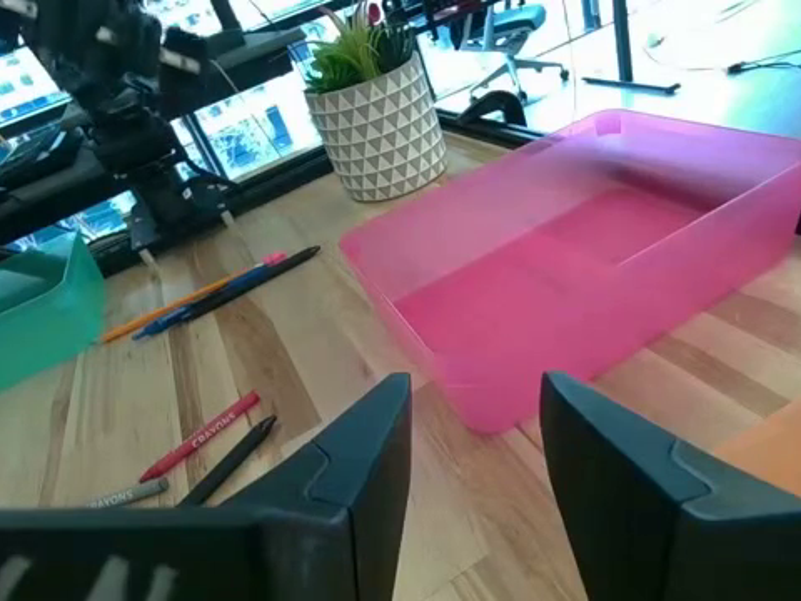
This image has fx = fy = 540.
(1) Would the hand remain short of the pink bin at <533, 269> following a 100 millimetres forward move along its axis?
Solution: yes
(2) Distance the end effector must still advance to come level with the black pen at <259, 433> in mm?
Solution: ~197 millimetres
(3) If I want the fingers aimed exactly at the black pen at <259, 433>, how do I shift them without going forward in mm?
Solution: left: 121 millimetres, then down: 144 millimetres
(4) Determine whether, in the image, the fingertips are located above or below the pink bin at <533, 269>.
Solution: below
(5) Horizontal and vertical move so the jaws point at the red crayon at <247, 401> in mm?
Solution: left: 140 millimetres, then down: 143 millimetres
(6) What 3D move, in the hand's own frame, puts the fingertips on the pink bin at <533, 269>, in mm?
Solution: right: 66 millimetres, then down: 67 millimetres, then forward: 301 millimetres
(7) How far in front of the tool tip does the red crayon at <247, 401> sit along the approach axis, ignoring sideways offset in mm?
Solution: ~234 millimetres
